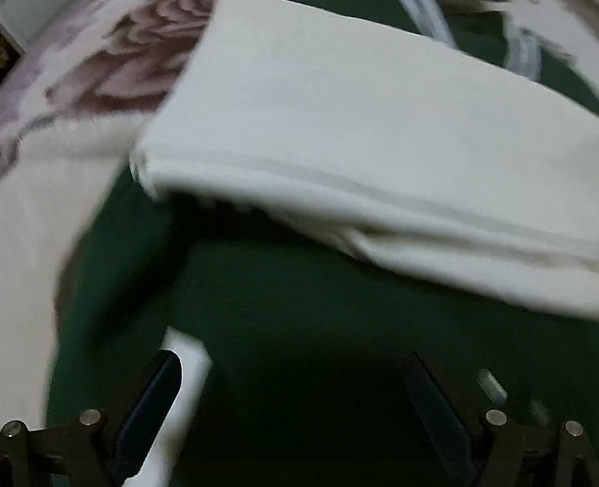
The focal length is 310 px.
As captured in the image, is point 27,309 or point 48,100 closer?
point 27,309

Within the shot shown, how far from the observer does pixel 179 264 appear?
0.160 m

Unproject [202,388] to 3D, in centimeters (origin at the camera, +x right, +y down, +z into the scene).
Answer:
(-4.8, 7.1, 13.6)

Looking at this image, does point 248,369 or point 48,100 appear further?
point 48,100

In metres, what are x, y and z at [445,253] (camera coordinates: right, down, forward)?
(0.074, 0.004, 0.146)

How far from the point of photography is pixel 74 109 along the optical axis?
0.861ft

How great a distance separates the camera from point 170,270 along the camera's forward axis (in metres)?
0.157

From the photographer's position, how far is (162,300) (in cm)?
15.3

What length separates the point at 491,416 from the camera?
6.2 centimetres

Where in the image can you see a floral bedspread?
[11,237]

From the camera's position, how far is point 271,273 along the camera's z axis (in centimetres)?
15.8

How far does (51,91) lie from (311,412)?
0.506m

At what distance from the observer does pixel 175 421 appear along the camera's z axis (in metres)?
0.130

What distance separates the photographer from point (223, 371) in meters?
0.138

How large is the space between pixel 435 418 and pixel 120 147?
0.261m

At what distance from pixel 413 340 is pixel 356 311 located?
33mm

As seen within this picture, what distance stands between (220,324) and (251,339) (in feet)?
0.058

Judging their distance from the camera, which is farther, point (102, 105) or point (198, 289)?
point (102, 105)
